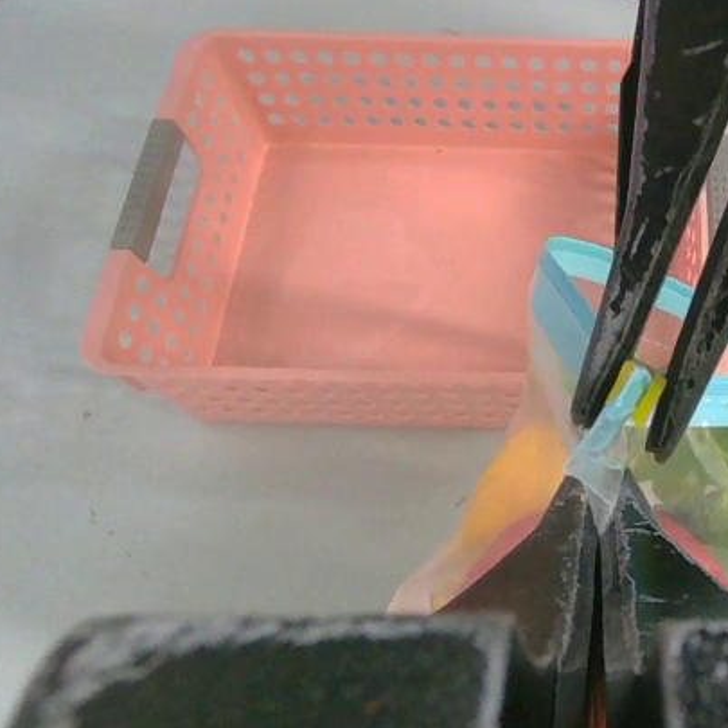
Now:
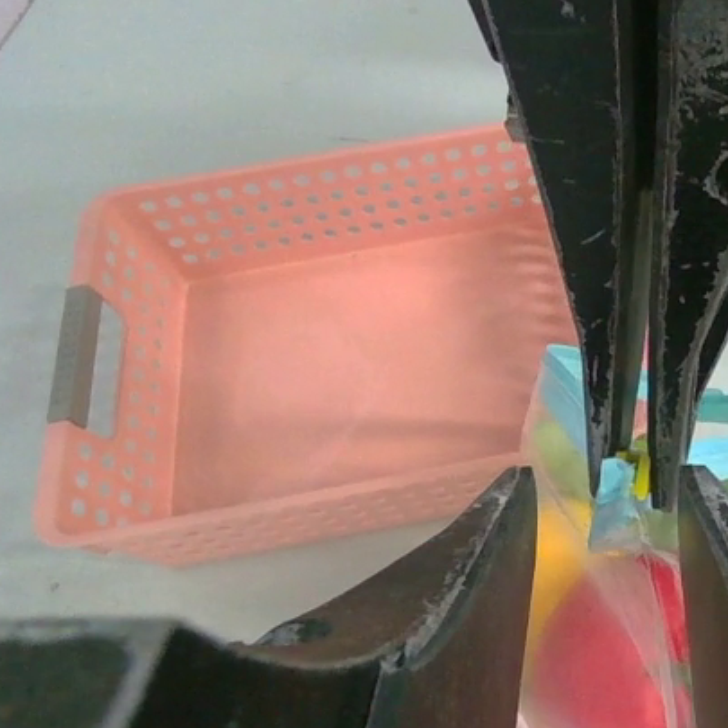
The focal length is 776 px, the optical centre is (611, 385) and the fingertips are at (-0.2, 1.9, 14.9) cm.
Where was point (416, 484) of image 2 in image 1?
[460, 386]
